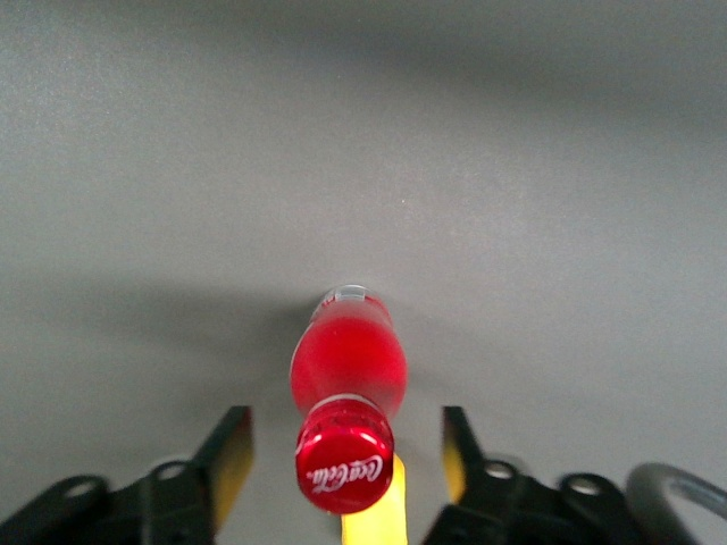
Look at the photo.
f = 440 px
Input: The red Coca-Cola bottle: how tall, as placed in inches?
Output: About 7.4 inches
